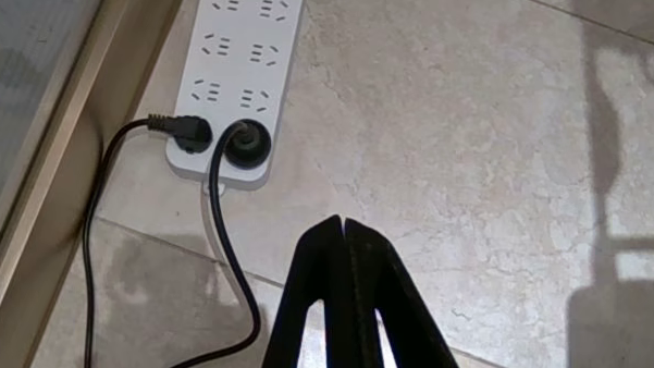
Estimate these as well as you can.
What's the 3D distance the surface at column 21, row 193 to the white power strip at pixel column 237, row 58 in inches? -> Approximately 8.7 inches.
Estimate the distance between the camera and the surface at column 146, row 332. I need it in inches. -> Roughly 22.9 inches from the viewpoint.
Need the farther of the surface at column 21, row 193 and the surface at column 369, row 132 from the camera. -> The surface at column 369, row 132 is the more distant one.
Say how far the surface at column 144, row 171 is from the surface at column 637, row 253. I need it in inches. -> roughly 17.3 inches
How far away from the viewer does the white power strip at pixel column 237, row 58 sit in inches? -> The camera is 24.3 inches from the white power strip at pixel column 237, row 58.
